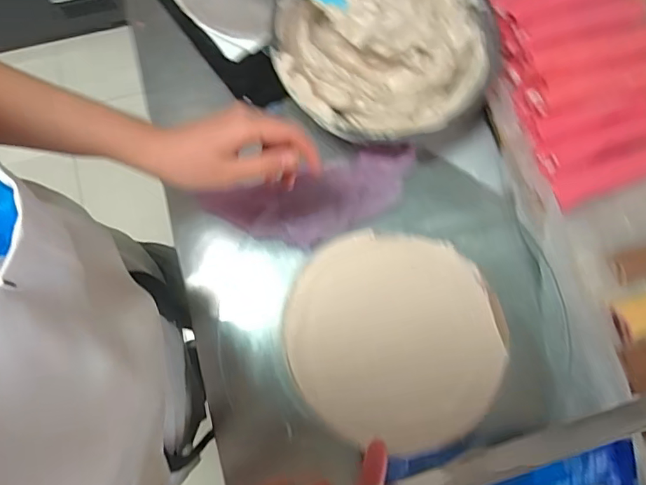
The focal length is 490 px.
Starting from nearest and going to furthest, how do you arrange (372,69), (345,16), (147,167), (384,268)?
(147,167)
(384,268)
(345,16)
(372,69)

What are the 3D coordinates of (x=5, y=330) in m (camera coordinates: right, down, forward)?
(-0.140, 0.038, 0.208)

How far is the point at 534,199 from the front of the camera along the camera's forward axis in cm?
54.2

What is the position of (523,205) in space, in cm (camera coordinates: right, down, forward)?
(21.6, -4.1, 54.6)

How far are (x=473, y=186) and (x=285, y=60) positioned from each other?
25.2cm

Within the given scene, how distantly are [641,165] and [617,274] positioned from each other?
0.419 ft

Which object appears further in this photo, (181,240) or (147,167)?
(181,240)

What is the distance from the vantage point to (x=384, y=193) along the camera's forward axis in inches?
21.71

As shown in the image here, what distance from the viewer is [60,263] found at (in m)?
0.254

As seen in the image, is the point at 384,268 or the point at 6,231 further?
the point at 384,268

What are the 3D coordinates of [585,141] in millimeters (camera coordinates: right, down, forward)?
(294, -115, 570)

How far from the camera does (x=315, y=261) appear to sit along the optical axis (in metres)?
0.459

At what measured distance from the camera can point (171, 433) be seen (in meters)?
0.404

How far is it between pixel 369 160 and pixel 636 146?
0.986ft

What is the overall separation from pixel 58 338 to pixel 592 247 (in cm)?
53.3

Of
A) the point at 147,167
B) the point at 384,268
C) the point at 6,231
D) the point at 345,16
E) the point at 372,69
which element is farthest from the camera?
the point at 372,69

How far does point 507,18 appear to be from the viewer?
1.851 ft

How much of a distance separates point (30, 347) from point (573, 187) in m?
0.552

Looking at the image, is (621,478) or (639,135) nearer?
(621,478)

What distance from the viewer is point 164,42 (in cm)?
60.8

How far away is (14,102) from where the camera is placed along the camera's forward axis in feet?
1.032

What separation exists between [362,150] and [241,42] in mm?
206

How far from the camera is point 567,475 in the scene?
19.13 inches
